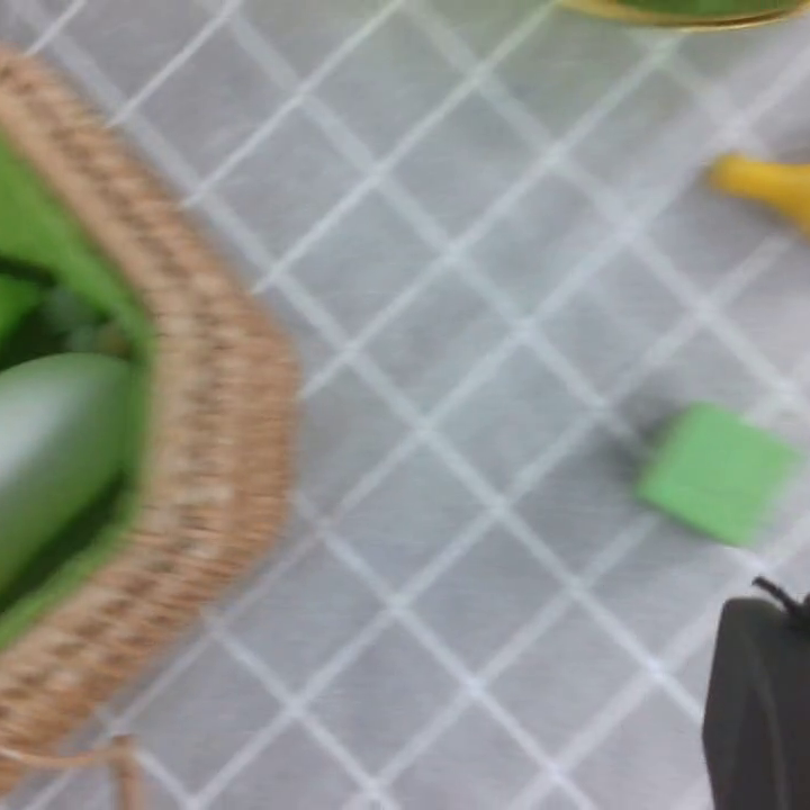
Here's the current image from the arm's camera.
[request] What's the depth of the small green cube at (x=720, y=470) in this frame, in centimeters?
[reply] 31.2 centimeters
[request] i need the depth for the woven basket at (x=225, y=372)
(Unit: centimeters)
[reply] 22.8 centimeters
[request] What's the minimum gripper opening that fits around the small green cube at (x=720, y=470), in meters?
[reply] 0.036 meters
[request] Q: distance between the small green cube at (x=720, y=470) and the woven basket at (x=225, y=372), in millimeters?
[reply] 164 millimeters
